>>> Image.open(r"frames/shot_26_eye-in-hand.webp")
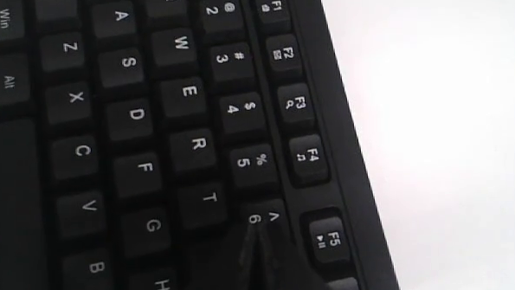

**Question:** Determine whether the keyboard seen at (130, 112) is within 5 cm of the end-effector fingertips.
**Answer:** no

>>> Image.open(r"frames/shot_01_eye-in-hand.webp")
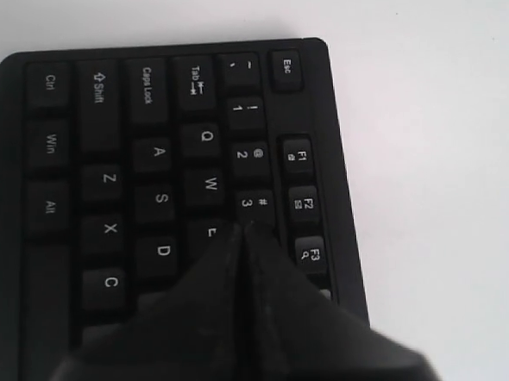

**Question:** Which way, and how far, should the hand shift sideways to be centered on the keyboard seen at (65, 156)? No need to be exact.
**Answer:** left 7 cm

